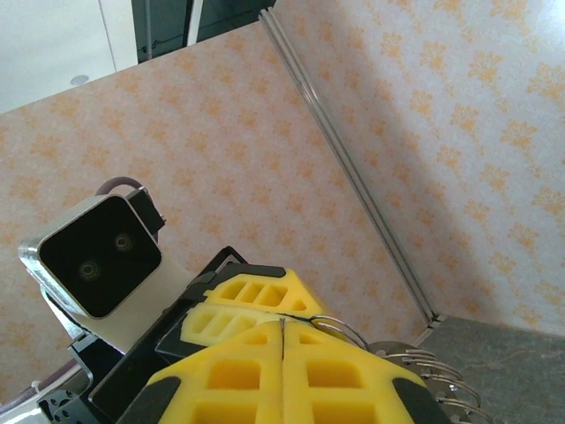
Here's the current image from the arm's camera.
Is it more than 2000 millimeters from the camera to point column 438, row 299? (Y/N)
N
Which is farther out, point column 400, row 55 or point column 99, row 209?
point column 400, row 55
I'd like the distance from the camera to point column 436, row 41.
about 585 millimeters
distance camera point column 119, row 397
about 137 millimeters
